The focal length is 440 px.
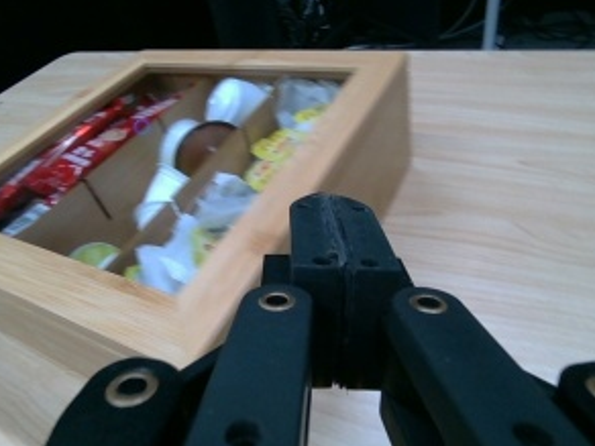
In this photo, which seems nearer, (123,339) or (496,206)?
(123,339)

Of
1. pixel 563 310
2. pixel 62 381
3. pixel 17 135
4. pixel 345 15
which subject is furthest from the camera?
pixel 345 15

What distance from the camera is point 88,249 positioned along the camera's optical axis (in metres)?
0.240

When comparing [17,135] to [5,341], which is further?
[17,135]

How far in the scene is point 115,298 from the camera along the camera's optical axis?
164 millimetres

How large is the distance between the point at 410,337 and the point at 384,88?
0.204 m

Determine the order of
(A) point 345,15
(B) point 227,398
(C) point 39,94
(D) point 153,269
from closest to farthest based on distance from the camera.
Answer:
(B) point 227,398 → (D) point 153,269 → (C) point 39,94 → (A) point 345,15

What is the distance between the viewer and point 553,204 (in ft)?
0.900

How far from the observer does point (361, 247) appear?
8.7 centimetres

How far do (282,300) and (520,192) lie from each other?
0.856ft

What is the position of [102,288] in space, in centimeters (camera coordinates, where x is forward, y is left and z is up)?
(17.0, 7.5, -2.5)

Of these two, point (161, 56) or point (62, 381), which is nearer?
point (62, 381)

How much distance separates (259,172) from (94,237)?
0.111 meters

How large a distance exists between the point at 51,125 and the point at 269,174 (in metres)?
0.164

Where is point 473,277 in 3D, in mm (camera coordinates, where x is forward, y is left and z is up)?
(248, -98, -31)

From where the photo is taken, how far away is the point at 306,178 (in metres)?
0.196

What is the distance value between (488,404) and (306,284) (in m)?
0.036

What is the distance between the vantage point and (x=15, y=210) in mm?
264

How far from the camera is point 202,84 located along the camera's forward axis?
330 millimetres

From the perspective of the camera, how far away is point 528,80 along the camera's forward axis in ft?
1.251

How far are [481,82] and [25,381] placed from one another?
1.360ft

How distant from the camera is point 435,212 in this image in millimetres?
289

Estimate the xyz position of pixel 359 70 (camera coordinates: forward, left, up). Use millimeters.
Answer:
(267, -38, 93)
